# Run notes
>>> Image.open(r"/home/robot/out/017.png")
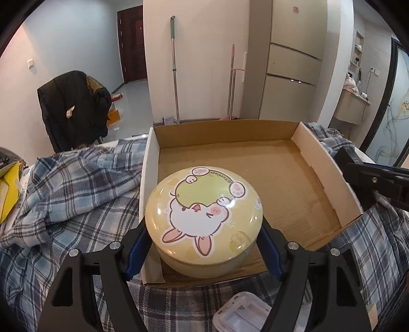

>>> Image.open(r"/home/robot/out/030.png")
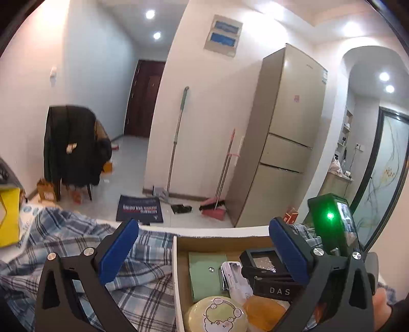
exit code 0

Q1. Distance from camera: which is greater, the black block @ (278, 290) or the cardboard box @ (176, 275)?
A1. cardboard box

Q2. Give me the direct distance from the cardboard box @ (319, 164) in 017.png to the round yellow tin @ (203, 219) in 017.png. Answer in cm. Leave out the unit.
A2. 21.2

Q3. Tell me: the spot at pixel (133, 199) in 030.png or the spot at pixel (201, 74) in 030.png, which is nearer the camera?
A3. spot at pixel (201, 74) in 030.png

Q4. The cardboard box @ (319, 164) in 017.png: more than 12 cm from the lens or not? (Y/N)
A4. Y

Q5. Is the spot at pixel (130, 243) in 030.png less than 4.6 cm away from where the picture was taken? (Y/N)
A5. N

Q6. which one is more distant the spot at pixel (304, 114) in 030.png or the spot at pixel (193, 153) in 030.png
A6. spot at pixel (193, 153) in 030.png

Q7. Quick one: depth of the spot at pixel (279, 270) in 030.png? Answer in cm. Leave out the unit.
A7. 19.3

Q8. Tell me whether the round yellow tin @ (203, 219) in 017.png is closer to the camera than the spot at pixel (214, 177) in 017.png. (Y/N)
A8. Y

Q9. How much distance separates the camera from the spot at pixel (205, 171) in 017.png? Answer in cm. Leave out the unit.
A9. 10.4

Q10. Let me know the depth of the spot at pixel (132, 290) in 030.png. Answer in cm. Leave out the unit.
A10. 15.6

